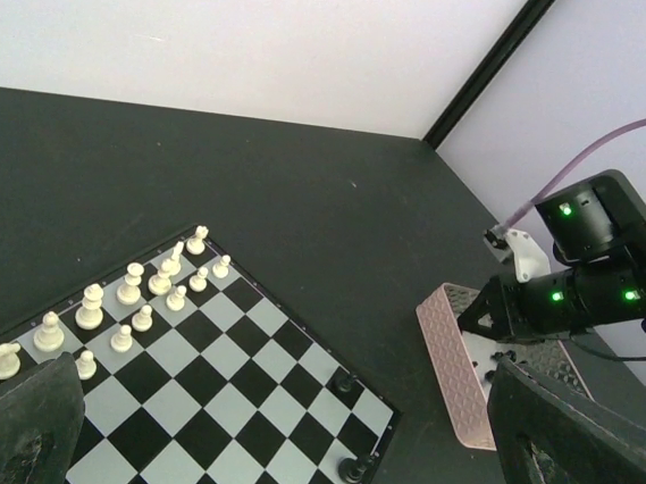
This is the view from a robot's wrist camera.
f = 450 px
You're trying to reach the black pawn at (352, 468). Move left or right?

right

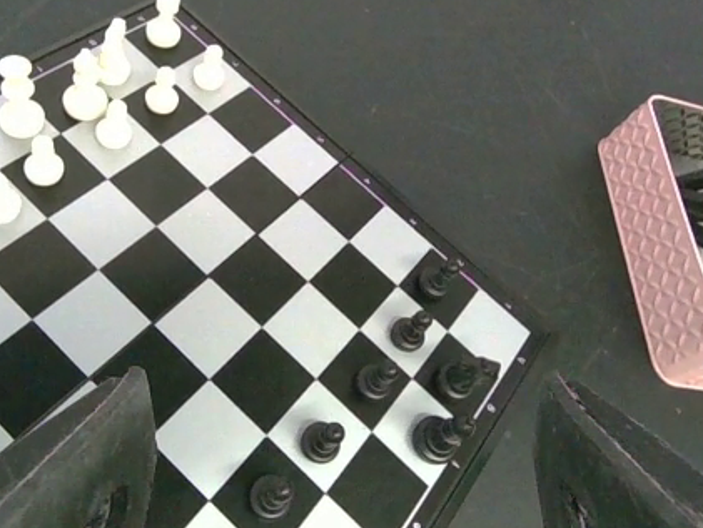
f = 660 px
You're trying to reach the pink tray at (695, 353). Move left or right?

right

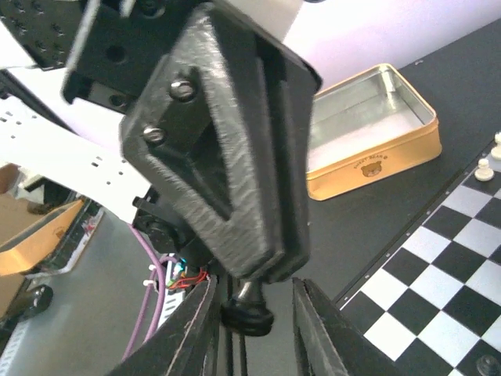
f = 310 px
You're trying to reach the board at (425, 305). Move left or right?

right

